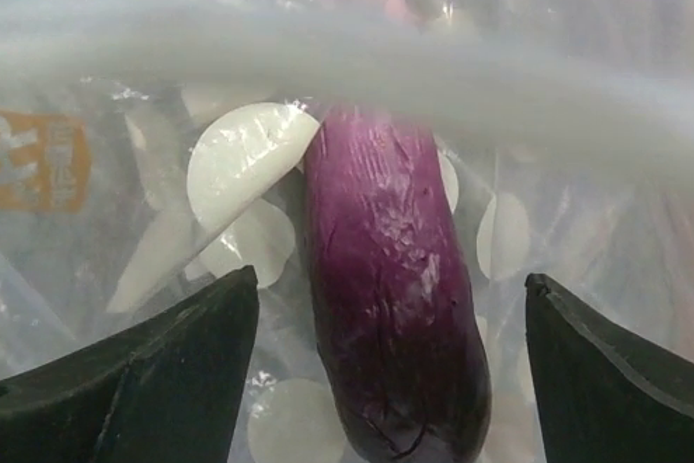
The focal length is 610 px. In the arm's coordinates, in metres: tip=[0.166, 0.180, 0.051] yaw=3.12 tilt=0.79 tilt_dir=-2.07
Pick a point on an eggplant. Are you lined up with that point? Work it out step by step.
Eggplant: pixel (401, 354)
Going straight down, the gripper lands at: (387, 288)
Offset right in the picture: about -0.003 m
Offset up in the picture: about -0.010 m
Picture right, in the arm's axes = (cos(yaw), sin(yaw)) = (cos(3.12), sin(3.12)) = (-1.000, 0.022)
Picture up, in the arm's axes = (-sin(yaw), cos(yaw)) = (-0.022, -1.000)
Move = offset right * picture right + offset up * picture up = -0.003 * (-1.000, 0.022) + (-0.010) * (-0.022, -1.000) = (0.003, 0.010) m
Target = tip + move = (0.166, 0.180) + (0.003, 0.010) = (0.169, 0.190) m
Length of the move = sqrt(0.003^2 + 0.010^2) = 0.010 m
Lined up (within 0.02 m)? 0.010 < 0.02, so yes
